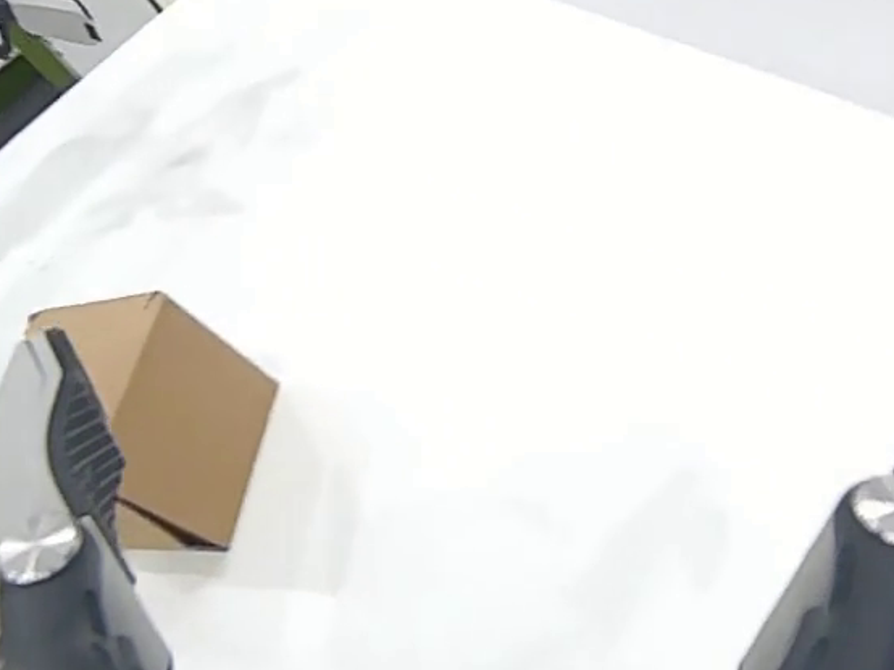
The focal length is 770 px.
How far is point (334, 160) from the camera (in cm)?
45.7
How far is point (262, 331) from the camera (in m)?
0.397
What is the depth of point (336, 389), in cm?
35.4
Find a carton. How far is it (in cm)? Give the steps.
Position in the image: (186, 414)
Opposite edges: (121, 297), (234, 533)
Apparent span = sqrt((234 - 121)^2 + (533 - 297)^2) = 262 px
True span ≈ 11.2 cm
Depth = focal length * true span / apparent span = 770 * 11.2 / 262 = 32.9 cm
